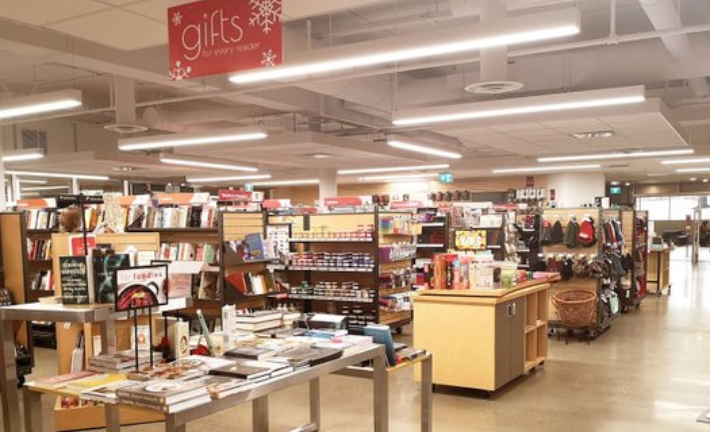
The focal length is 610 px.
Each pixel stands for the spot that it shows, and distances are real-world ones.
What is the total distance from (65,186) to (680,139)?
1786 centimetres

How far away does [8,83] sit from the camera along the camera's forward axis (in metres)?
11.7

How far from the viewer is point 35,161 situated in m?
13.6

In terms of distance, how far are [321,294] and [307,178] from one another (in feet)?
36.2

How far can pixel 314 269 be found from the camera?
881cm

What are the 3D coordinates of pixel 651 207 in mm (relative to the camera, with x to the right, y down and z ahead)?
(14136, -417, 29313)

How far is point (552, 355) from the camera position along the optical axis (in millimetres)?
7645

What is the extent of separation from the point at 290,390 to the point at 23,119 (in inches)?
320

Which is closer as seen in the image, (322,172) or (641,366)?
(641,366)

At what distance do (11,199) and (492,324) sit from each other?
46.7 feet

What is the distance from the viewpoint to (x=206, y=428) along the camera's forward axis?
5.09 metres

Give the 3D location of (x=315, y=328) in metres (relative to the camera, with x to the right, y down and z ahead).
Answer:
(-0.27, 0.78, 4.19)

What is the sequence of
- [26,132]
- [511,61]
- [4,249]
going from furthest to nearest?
[26,132], [511,61], [4,249]

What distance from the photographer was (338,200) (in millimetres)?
10944

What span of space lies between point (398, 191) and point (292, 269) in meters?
14.6

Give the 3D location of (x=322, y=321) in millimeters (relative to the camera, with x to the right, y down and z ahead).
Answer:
(-225, 734, 4185)

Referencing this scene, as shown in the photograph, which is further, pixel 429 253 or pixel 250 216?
pixel 429 253

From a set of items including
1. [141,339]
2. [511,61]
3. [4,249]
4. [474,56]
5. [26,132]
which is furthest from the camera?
[26,132]

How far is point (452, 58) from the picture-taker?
8425 mm

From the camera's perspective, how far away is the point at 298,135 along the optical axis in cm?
1167

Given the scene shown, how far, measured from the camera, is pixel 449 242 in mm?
9146

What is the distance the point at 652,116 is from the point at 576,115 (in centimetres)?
105
